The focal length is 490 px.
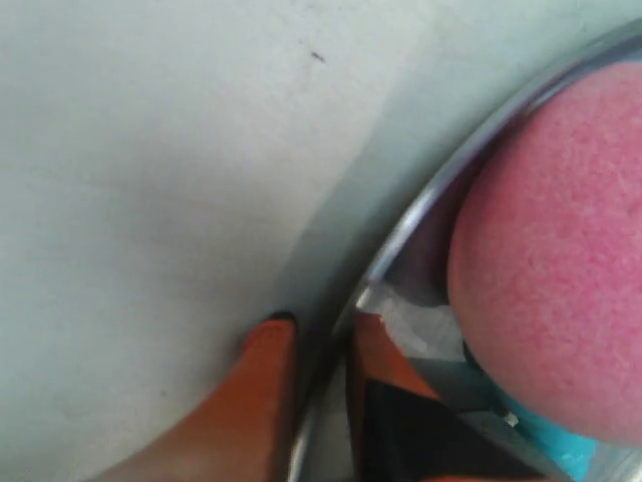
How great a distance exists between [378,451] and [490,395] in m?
0.084

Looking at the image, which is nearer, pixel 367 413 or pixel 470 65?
pixel 367 413

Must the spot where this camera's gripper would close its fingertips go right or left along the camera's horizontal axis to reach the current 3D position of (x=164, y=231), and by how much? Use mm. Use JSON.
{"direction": "left", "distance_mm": 33}

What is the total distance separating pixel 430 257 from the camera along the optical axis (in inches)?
4.89

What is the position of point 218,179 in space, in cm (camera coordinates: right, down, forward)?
(-2.1, -0.8, 10.4)

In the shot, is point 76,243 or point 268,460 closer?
point 268,460

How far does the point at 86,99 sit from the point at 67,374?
5.5 centimetres

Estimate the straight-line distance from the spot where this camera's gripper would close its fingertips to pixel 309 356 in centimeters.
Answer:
0.9

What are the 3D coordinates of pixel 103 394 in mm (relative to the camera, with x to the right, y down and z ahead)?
(-46, 37, 106)

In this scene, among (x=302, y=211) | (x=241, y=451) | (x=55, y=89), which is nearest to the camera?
(x=241, y=451)

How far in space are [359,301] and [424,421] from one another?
0.044m

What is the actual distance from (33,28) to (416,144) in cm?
8.2

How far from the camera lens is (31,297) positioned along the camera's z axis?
9.4 cm

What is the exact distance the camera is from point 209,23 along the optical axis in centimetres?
9.3

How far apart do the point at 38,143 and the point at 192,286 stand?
0.041m

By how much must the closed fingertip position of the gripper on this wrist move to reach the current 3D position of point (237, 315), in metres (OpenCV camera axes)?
(-0.021, -0.009, -0.006)

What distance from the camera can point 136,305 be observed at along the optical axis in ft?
0.338

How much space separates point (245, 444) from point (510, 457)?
0.035 meters

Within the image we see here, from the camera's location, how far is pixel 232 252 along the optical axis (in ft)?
0.359

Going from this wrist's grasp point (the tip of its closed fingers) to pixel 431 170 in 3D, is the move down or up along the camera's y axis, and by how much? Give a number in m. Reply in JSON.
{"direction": "up", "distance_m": 0.044}

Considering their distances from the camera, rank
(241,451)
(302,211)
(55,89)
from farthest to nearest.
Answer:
(302,211) → (55,89) → (241,451)

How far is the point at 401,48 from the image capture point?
0.111m

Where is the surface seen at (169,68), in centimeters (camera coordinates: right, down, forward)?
(-2.8, -2.8, 9.2)

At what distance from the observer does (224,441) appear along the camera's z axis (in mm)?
67

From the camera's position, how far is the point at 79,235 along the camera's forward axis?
0.094m

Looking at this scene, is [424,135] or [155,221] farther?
[424,135]

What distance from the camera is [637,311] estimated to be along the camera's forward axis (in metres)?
0.091
